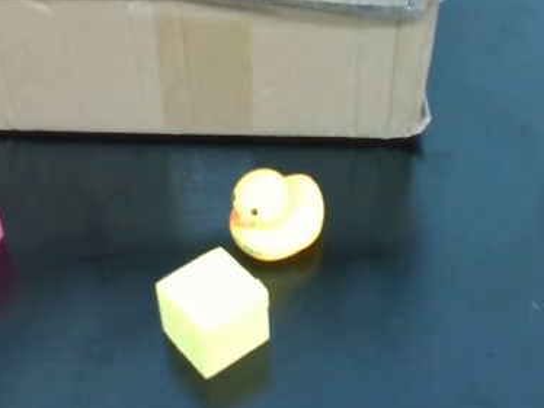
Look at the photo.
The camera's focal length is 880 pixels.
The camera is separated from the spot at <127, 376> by 15.9 inches.
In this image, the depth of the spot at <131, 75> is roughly 19.4 inches.
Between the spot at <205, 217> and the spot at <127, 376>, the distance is 4.2 inches.
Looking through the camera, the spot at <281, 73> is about 19.2 inches away.
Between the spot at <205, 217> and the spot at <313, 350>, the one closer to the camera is the spot at <313, 350>.
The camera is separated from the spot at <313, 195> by 17.9 inches.
